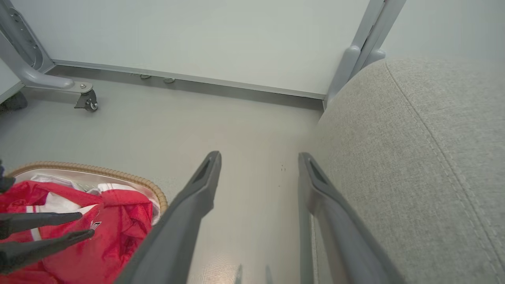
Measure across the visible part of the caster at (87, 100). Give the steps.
Physical size ≈ 5.9 cm
Opposite edges: (85, 109), (90, 90)
Size in the image = √((90 − 85)² + (109 − 90)²) = 20 px
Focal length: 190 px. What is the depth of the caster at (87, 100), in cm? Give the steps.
Depth = focal length × physical size / size in the image = 190 × 5.9 / 20 = 56.0 cm
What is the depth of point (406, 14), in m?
0.431
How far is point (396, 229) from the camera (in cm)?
15.4
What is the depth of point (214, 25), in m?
0.498
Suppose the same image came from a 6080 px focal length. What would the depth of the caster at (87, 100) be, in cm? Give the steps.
Depth = focal length × physical size / size in the image = 6080 × 5.9 / 20 = 1793.6 cm
